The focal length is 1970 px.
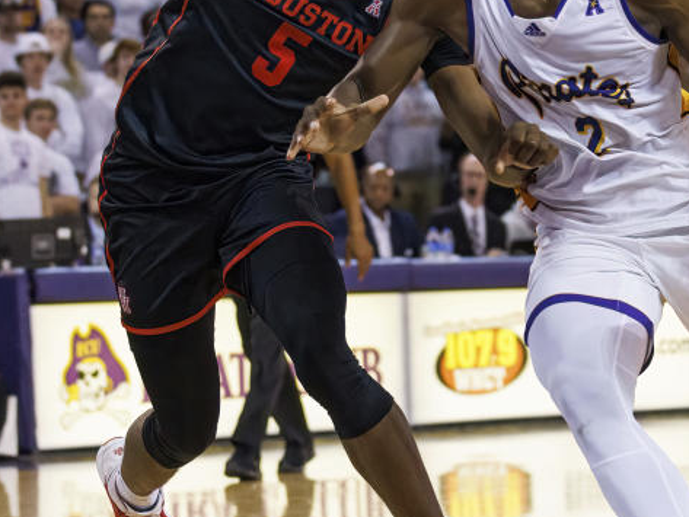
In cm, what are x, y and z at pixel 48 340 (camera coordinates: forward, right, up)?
(1085, -161, -44)

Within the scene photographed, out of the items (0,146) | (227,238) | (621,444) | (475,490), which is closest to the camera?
(621,444)

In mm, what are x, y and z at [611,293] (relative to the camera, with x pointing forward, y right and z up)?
(4340, 591, -78)

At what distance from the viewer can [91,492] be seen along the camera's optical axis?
29.0 ft

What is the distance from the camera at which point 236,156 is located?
512 centimetres

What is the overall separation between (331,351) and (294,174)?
2.22ft

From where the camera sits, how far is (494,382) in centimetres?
1222

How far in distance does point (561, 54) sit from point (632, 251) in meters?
0.48

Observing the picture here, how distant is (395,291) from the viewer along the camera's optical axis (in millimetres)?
11869

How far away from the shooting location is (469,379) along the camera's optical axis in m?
12.1

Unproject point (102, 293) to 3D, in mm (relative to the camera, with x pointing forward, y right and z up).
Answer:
(10919, -1325, -191)

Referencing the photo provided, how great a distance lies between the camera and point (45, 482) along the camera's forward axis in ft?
31.0

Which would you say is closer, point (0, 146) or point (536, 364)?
point (536, 364)

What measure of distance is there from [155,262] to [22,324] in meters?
5.77

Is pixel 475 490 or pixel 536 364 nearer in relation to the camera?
pixel 536 364

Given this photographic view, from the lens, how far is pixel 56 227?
1093cm

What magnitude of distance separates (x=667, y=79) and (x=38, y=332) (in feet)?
22.1

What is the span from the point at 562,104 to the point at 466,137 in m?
0.32

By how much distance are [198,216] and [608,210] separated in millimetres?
1125

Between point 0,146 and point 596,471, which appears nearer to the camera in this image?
point 596,471

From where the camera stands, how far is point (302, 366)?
4.65m

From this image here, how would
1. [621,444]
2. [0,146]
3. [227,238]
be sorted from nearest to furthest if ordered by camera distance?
[621,444]
[227,238]
[0,146]

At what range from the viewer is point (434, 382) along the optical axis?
1201cm
